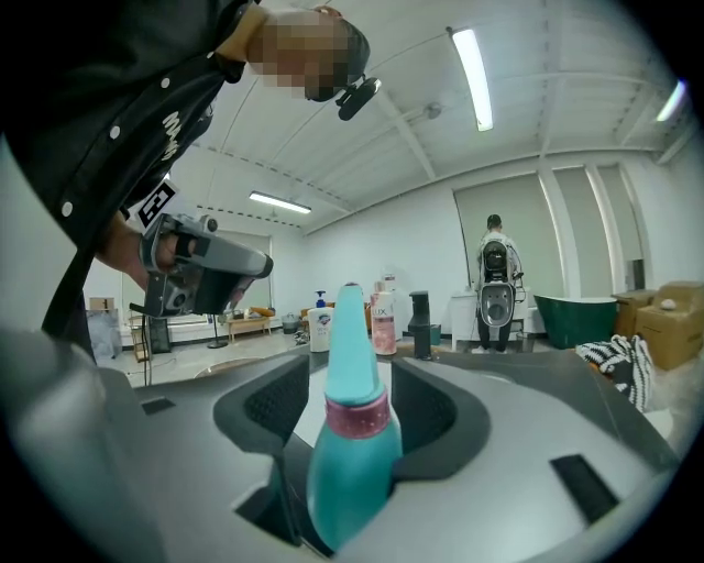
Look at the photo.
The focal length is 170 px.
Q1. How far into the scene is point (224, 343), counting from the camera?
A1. Estimated at 8.5 feet.

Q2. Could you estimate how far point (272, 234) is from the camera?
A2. Roughly 13.6 feet.

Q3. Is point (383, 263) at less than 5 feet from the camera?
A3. no

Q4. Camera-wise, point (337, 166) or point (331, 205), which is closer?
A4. That would be point (337, 166).

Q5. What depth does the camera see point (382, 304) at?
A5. Roughly 1.5 feet from the viewpoint.

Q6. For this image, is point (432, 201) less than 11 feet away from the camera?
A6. yes

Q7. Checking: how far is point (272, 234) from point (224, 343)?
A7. Roughly 9.4 feet.

